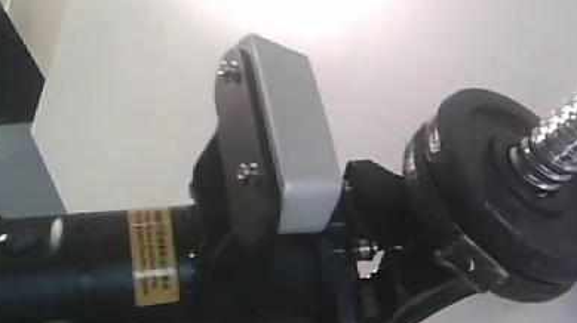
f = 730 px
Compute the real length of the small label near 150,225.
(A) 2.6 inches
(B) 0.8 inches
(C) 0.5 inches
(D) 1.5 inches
D
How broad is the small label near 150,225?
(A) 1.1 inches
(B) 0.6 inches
B
